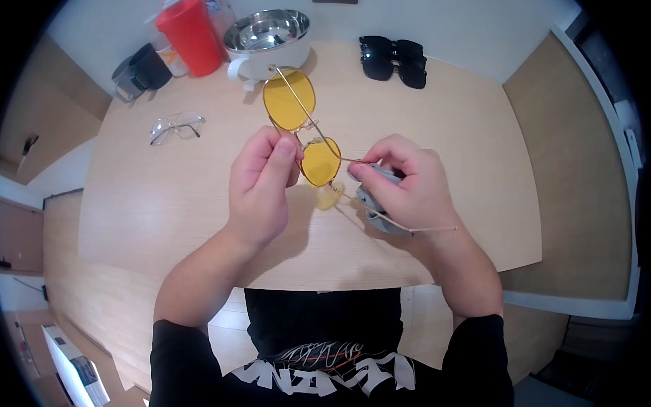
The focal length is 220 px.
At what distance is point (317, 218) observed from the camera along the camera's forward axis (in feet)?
1.022

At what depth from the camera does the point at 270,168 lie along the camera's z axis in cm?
17.6

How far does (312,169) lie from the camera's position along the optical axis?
1.076 feet

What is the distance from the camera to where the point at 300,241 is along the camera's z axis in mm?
304

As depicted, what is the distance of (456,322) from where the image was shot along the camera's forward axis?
268 mm

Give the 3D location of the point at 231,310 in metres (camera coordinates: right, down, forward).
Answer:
(-0.498, 0.557, 0.963)

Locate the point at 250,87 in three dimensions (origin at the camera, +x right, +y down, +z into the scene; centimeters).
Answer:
(-13.6, -21.5, 34.1)

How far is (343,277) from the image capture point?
0.293 meters

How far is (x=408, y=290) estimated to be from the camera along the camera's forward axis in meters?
1.111

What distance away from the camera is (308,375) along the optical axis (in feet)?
0.765

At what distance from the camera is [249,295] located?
1.692ft

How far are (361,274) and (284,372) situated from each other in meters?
0.187

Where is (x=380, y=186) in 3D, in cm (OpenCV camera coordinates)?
(5.3, -1.6, 20.4)

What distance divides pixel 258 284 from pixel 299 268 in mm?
66
